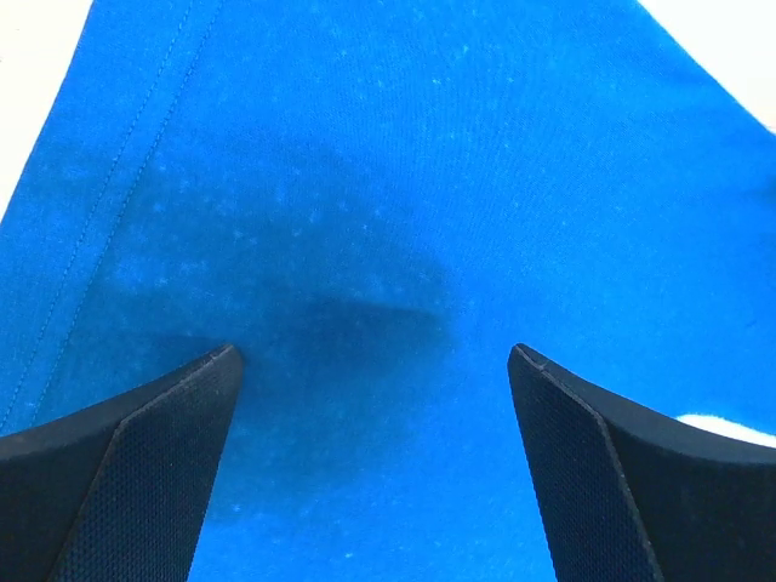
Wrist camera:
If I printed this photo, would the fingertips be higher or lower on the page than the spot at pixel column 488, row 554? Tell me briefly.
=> The fingertips are higher in the photo.
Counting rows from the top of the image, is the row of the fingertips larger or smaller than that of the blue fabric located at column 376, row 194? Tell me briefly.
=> The row number is larger for the fingertips.
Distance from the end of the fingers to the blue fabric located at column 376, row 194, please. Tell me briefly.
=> Approximately 5.2 cm.
